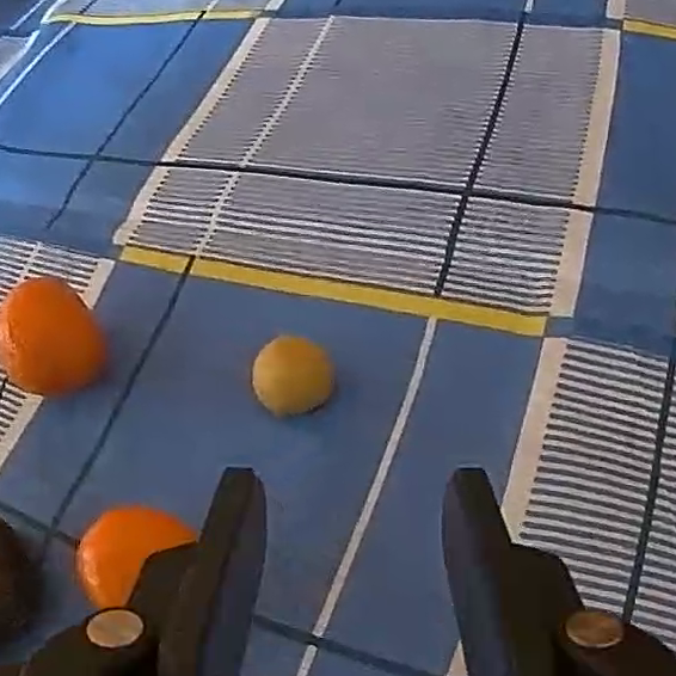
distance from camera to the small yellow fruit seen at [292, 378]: 21.4 cm
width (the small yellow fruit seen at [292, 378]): 2.4 cm
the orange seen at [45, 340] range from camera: 22.6 cm
